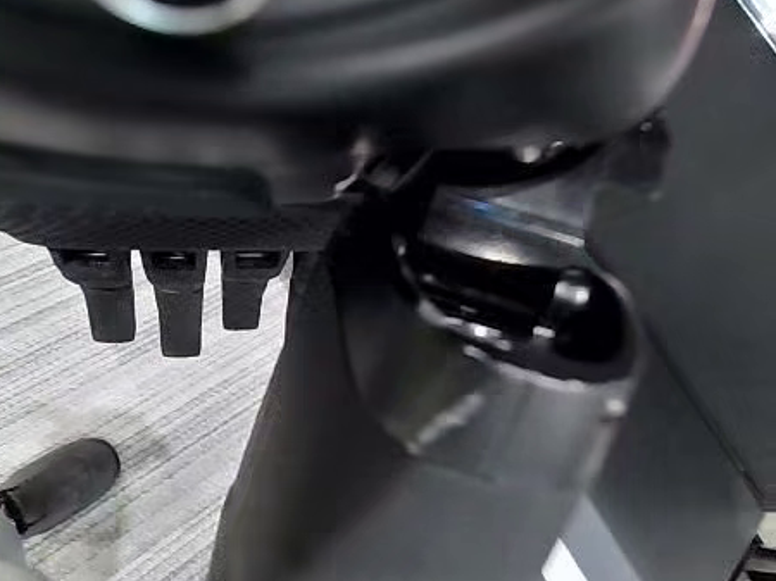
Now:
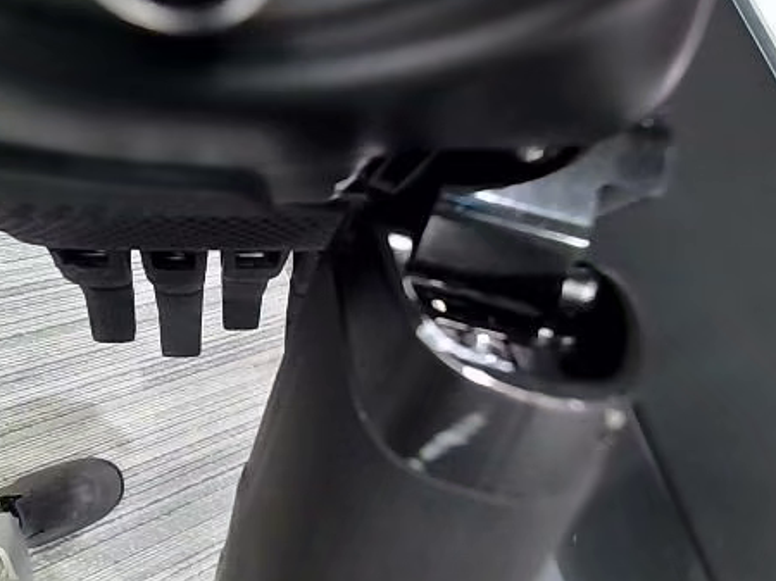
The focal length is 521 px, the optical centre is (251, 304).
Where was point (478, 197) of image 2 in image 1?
moved
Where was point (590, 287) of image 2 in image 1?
on the gripper
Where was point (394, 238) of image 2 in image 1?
moved
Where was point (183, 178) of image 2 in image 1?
on the gripper
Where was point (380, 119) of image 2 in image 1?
on the gripper
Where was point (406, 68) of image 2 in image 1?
on the gripper
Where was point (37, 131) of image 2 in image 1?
on the gripper
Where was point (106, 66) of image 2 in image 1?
on the gripper
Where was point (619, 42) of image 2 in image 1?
on the gripper
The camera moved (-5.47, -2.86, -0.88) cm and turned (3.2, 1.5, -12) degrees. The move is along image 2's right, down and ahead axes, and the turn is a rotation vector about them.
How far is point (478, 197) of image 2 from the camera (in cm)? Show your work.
Same point in image 1: it moved, so can't triangulate
Estimated depth ≈ 6.8 cm
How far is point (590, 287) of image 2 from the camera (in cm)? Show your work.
Same point in image 1: it moves with the camera, so can't triangulate
Estimated depth ≈ 7.2 cm
